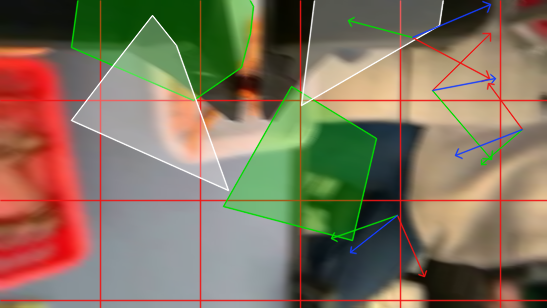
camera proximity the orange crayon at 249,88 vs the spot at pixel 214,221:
the orange crayon at 249,88
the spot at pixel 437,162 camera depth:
659mm
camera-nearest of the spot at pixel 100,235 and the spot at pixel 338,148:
the spot at pixel 100,235
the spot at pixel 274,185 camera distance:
309mm
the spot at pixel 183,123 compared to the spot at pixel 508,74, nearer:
the spot at pixel 183,123
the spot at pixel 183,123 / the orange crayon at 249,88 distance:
152mm
